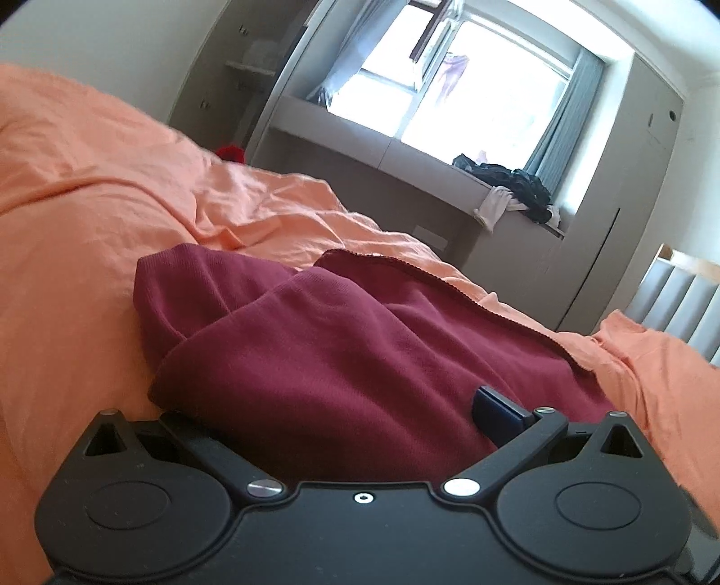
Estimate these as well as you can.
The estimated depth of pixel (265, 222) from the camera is 44.0 cm.
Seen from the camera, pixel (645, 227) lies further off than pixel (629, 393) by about 117.8 cm.
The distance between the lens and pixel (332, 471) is 11.2 cm.
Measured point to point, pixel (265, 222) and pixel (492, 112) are 251.4 cm apart.
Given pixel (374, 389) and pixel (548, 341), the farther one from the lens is pixel (548, 341).
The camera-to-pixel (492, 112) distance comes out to 216.8 cm.
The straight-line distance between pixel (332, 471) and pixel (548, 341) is 31.8 cm.
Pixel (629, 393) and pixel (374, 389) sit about 53.5 cm from each other.
